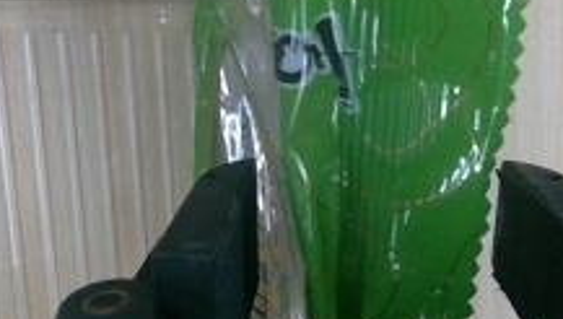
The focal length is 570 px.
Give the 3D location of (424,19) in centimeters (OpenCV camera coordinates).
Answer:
(1.7, -1.7, 6.8)

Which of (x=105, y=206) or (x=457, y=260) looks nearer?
(x=457, y=260)

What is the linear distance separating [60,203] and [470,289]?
0.165 m

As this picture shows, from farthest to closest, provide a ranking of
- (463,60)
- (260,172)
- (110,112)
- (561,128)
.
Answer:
(561,128), (110,112), (260,172), (463,60)

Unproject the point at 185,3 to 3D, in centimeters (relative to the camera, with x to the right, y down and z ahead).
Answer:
(-3.3, -5.5, 20.2)

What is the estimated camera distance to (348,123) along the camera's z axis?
0.073 metres

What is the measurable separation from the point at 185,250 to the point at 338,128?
25 mm

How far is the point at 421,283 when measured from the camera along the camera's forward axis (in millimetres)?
73

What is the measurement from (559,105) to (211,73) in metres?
0.150

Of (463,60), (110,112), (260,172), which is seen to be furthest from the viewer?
(110,112)

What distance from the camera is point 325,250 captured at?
7.5 cm

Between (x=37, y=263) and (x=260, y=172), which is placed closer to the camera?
(x=260, y=172)

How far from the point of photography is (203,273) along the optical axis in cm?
7.0

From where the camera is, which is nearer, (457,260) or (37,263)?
(457,260)

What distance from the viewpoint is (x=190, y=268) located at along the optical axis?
0.230 ft

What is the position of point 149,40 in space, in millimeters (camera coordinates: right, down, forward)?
(-46, -42, 202)

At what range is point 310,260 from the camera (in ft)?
0.236

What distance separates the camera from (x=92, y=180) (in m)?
0.203

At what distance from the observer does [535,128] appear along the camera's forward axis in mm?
234

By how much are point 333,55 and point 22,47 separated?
0.512 feet

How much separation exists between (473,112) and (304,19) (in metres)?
0.024

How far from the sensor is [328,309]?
73 mm
